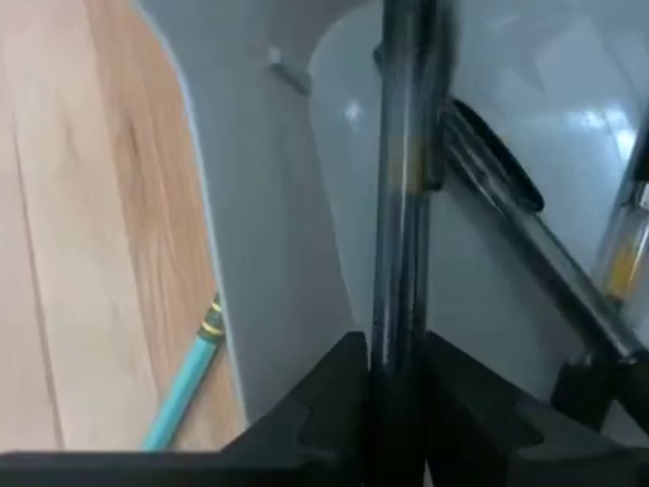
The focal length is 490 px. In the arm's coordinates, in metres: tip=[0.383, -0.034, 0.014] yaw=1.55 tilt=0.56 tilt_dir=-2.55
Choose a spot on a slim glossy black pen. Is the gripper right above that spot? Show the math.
Slim glossy black pen: at (404, 172)
Where the gripper would land: (409, 341)
Offset right in the picture ≈ 0.009 m
Offset up in the picture ≈ 0.033 m
Picture right, in the arm's axes = (cos(yaw), sin(yaw)) = (cos(1.55), sin(1.55)) = (0.021, 1.000)
Picture up, in the arm's axes = (-sin(yaw), cos(yaw)) = (-1.000, 0.021)
Move = offset right × picture right + offset up × picture up = 0.009 × (0.021, 1.000) + 0.033 × (-1.000, 0.021) = (-0.033, 0.010) m
Goal = tip + move = (0.383, -0.034) + (-0.033, 0.010) = (0.350, -0.024) m
Length of the move = √((-0.033)² + 0.010²) = 0.034 m
Lined up (within 0.02 m)? 0.034 ≥ 0.02, so no
